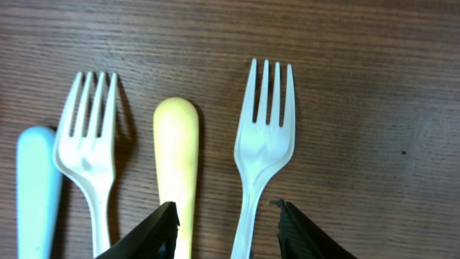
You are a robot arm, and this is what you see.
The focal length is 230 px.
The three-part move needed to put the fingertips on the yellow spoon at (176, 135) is 1.0 inches left, 0.8 inches up and 1.2 inches forward.
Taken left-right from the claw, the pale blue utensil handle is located 3.7 inches left.
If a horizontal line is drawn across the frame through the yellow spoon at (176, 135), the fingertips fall below it.
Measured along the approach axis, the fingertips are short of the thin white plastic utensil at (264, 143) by 1.2 inches.
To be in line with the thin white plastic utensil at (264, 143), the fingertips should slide 0.7 inches right.
